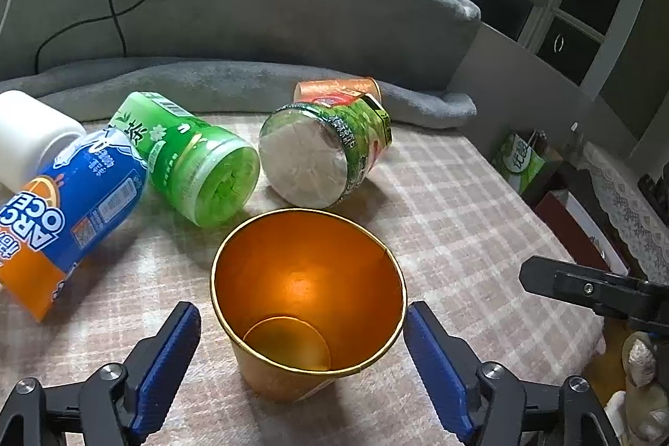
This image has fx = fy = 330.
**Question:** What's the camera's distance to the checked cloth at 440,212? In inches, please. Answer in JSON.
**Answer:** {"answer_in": 12.1}

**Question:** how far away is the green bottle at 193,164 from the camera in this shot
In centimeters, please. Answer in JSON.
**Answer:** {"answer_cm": 18.2}

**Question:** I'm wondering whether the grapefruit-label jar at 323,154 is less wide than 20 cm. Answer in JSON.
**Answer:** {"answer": true}

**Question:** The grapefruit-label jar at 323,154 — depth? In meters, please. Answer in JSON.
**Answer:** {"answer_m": 0.216}

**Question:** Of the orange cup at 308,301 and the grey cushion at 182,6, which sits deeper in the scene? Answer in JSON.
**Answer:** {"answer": "grey cushion"}

